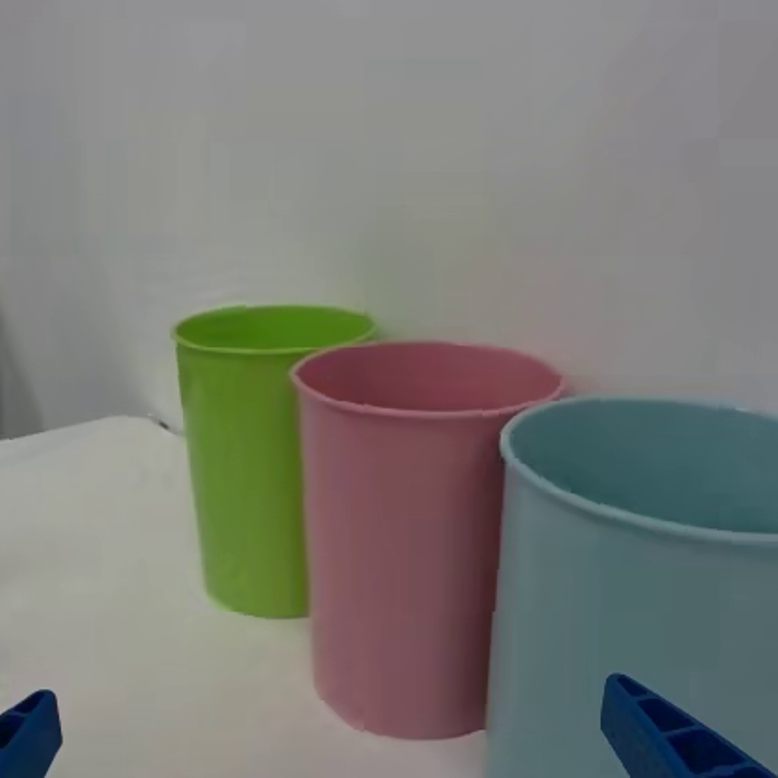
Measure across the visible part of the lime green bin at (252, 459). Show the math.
Physical span ≈ 26.9 cm
Edges: (275, 305), (275, 618)
Apparent span = 618 - 305 = 313 px
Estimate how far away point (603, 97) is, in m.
0.411
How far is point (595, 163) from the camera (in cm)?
42.5
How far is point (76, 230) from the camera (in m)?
1.101
